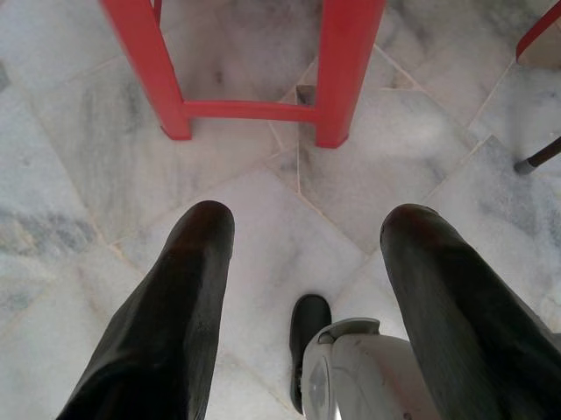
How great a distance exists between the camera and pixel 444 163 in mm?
657

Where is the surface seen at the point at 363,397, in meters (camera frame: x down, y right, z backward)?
(0.115, 0.049, -0.217)

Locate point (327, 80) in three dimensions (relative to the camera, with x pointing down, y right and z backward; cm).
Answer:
(-15.8, 5.4, -43.3)

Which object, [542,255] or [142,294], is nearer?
[142,294]

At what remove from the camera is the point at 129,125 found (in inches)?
25.65

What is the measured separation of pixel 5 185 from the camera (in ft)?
2.09

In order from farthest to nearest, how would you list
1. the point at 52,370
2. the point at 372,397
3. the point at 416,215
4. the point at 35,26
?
the point at 35,26 > the point at 52,370 > the point at 372,397 > the point at 416,215

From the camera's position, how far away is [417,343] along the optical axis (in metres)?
0.09

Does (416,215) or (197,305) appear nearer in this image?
(197,305)

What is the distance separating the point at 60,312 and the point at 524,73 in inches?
37.61

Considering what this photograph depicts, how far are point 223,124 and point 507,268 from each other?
1.880ft

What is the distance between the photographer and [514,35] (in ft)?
2.26

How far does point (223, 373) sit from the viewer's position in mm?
604

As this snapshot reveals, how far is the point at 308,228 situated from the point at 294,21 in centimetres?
39.8

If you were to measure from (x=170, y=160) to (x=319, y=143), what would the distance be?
0.27 m

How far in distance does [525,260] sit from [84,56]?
2.937ft

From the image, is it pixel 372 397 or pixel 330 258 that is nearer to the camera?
pixel 372 397

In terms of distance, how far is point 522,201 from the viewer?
650mm

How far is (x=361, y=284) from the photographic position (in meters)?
0.63

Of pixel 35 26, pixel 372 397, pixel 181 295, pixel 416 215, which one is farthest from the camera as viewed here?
pixel 35 26

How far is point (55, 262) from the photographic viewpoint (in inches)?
24.46

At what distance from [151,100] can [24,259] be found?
1.239ft

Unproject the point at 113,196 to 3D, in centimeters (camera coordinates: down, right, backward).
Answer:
(-2.5, -30.3, -63.6)
